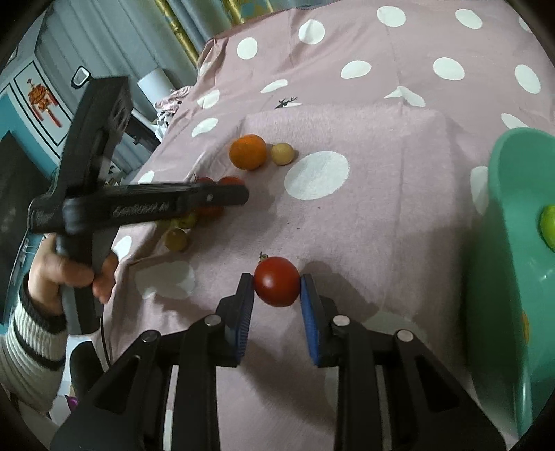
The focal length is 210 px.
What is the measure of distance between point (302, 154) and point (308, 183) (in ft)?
0.168

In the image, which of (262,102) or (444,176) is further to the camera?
(262,102)

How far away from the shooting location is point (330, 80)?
35.1 cm

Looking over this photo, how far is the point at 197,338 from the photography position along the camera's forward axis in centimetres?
6.6

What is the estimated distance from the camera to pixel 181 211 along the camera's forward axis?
12.1 cm

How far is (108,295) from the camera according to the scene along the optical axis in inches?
5.09

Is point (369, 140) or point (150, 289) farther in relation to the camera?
point (369, 140)

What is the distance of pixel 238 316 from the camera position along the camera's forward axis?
0.082m

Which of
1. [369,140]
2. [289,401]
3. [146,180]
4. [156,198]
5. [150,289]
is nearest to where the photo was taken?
[289,401]

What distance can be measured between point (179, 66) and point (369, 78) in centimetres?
115.2

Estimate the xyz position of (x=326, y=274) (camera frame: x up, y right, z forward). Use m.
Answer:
(-0.034, 0.034, 0.147)

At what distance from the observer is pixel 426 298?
8.6 cm

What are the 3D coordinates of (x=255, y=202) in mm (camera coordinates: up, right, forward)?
(26, -25, 224)

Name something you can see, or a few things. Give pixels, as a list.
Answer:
- green fruit (550, 226)
- green bowl (513, 264)

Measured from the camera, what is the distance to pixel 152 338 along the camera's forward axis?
0.205 ft

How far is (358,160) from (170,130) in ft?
1.853

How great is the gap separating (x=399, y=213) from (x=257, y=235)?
0.124m

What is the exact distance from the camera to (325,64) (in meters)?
0.374
